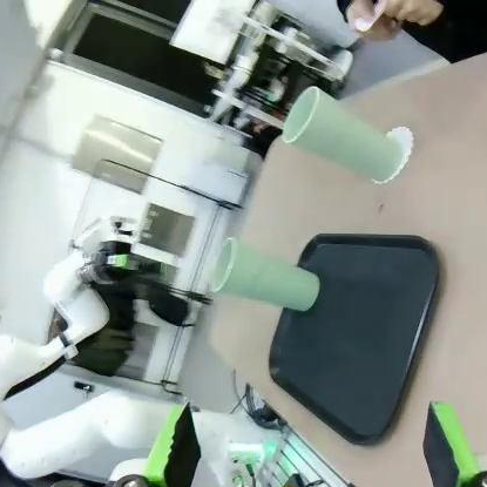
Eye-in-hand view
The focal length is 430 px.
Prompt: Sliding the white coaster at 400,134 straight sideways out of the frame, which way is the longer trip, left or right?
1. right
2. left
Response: 2.

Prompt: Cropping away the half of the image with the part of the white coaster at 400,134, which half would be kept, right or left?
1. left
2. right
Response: 1.

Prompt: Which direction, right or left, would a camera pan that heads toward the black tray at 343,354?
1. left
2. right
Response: 2.

